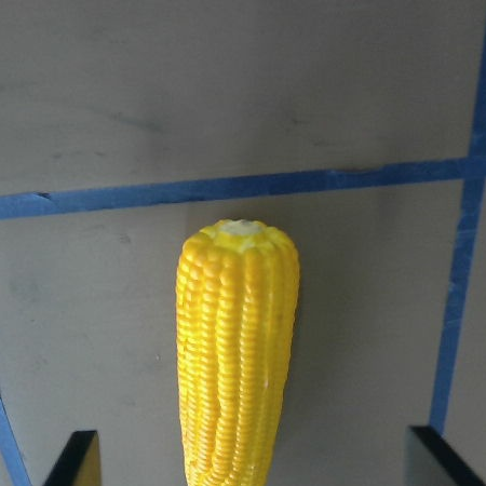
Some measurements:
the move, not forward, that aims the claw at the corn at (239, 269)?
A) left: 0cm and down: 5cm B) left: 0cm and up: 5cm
B
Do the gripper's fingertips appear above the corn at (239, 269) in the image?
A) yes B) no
B
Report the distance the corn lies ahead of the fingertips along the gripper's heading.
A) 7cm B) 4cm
B
